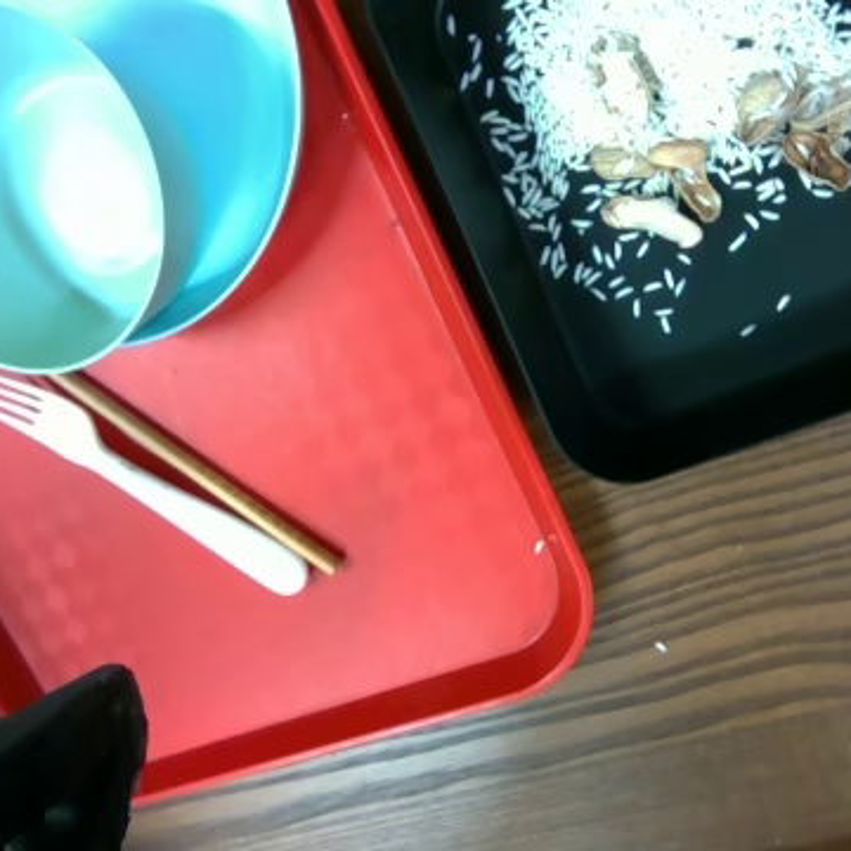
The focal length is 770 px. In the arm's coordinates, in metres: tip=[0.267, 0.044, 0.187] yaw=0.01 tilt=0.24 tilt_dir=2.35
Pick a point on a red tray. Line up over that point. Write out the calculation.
Red tray: pixel (332, 388)
Where the gripper would land: (605, 386)
Error right in the image ≈ -0.108 m
Error up in the image ≈ -0.006 m
Image right, in the arm's axes = (cos(yaw), sin(yaw)) = (cos(0.01), sin(0.01)) = (1.000, 0.010)
Image up, in the arm's axes = (-sin(yaw), cos(yaw)) = (-0.010, 1.000)
Move = error right · image right + error up · image up = -0.108 · (1.000, 0.010) + (-0.006) · (-0.010, 1.000) = (-0.108, -0.007) m
Target = tip + move = (0.267, 0.044) + (-0.108, -0.007) = (0.159, 0.037) m
Length of the move = √((-0.108)² + (-0.007)²) = 0.108 m
Lined up already (within 0.02 m)? 0.108 ≥ 0.02, so no
